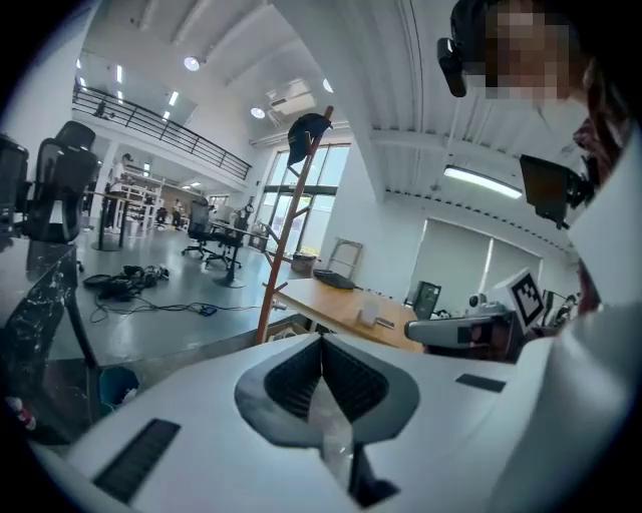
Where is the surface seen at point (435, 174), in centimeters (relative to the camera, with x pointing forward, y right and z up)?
(208.8, 204.0, 145.9)

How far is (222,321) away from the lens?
1068 millimetres

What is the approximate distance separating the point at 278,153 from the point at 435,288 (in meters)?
7.272

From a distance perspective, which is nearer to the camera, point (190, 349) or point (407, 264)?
point (190, 349)

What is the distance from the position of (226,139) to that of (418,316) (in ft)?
28.425

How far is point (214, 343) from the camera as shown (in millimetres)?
809

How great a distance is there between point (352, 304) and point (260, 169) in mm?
6966

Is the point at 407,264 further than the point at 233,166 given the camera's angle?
No

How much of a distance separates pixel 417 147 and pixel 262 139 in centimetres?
647.4

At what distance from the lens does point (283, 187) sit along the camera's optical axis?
5510mm

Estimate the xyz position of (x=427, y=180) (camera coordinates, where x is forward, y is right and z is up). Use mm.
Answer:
(2367, 2071, 1475)

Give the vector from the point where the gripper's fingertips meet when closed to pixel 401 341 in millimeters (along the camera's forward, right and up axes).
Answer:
(506, 381, -344)

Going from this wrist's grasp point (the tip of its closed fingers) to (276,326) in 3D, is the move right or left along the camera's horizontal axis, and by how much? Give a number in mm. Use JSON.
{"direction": "left", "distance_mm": 398}

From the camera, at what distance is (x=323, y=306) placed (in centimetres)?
84.9

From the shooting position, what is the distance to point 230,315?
3.910 feet

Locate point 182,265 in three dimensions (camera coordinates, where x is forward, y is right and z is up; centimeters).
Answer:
(184.4, -208.9, -11.3)

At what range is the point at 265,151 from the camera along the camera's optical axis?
229.67 inches

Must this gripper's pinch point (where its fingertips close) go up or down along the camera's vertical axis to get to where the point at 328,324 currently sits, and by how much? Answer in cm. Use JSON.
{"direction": "down", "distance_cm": 28.6}

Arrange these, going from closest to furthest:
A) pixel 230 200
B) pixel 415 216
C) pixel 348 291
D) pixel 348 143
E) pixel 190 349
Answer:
pixel 190 349
pixel 348 291
pixel 415 216
pixel 348 143
pixel 230 200

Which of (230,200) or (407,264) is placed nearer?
(407,264)

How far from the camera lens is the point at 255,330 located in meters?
1.131

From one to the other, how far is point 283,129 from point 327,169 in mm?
2664

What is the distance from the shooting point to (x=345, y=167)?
4.024m

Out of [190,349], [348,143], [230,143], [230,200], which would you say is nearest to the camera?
[190,349]

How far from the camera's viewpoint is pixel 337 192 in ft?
13.493

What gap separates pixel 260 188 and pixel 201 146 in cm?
303.5

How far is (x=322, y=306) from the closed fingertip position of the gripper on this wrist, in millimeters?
767
